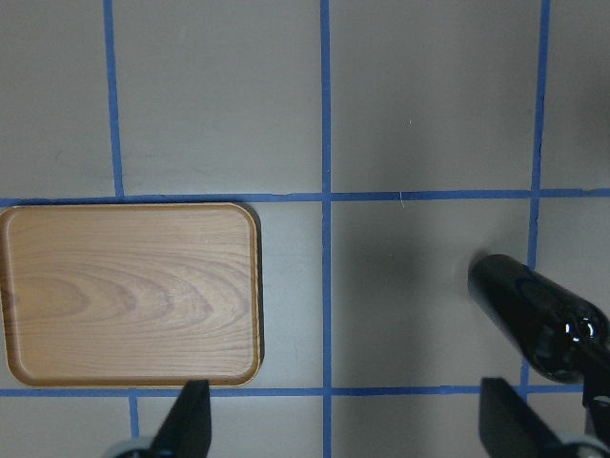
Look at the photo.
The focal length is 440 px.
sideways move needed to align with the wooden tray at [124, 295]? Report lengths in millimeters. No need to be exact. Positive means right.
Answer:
-234
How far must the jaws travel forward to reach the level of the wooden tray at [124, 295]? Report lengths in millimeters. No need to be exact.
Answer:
369
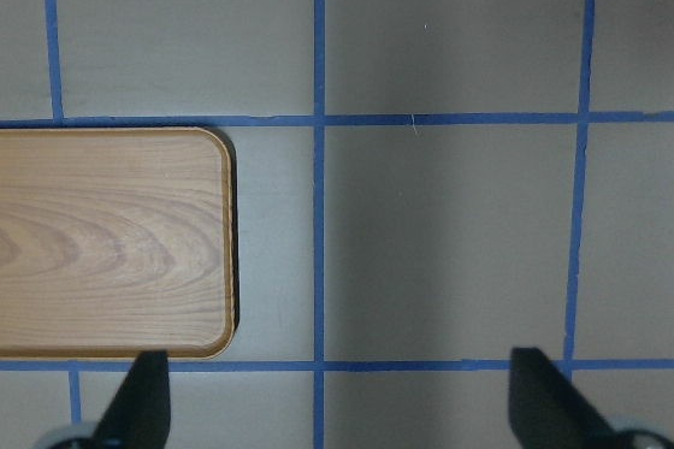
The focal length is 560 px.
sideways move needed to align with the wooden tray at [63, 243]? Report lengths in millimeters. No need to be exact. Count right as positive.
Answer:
-232
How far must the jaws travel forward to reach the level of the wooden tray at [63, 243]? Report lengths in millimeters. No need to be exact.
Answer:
369
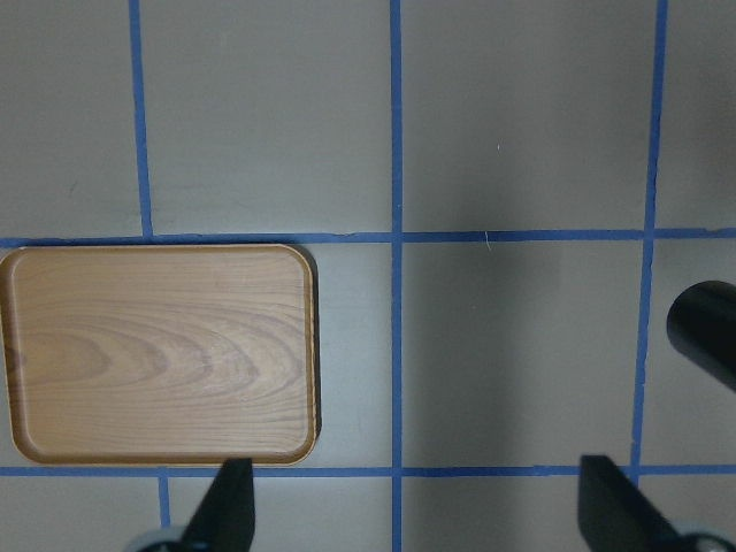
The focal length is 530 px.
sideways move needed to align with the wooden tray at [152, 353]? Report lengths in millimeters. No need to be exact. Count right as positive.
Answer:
-232
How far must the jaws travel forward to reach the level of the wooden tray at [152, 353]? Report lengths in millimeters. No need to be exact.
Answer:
370
